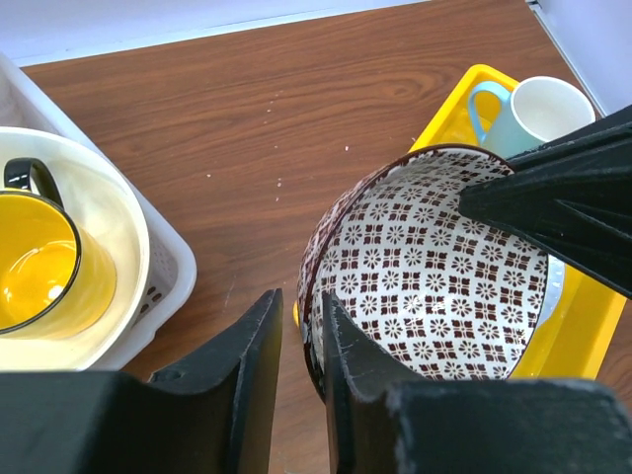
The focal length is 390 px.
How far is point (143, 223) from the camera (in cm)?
26.3
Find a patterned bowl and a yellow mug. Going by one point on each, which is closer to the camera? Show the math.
Patterned bowl: at (444, 288), depth ≈ 18.6 cm
Yellow mug: at (57, 276), depth ≈ 30.0 cm
Comparison: 18.6 < 30.0
Answer: patterned bowl
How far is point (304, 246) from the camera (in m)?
0.420
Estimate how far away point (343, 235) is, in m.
0.174
